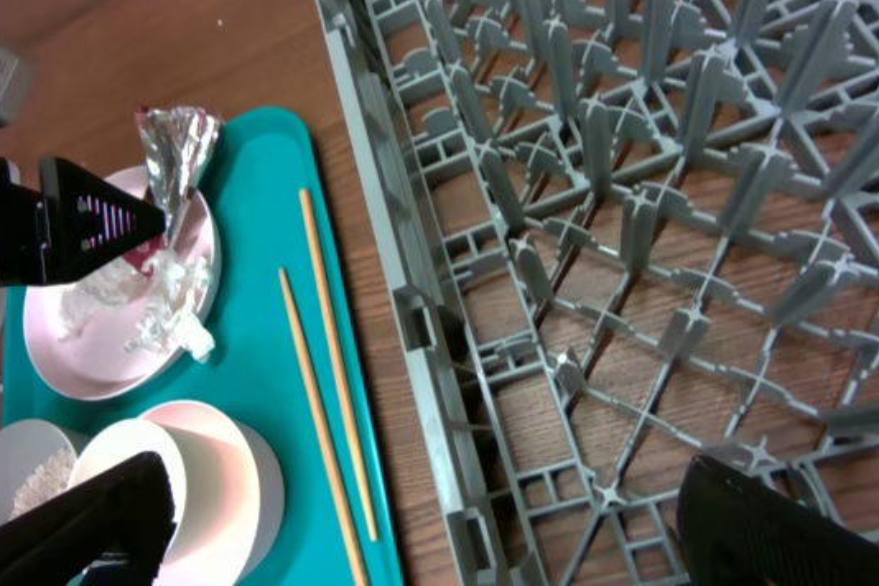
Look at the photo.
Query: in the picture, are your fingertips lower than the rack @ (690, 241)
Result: yes
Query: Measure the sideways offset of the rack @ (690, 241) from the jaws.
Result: 5.8 in to the right
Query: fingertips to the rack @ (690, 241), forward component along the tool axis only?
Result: 8.2 in
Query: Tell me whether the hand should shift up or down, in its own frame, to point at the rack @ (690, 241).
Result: down
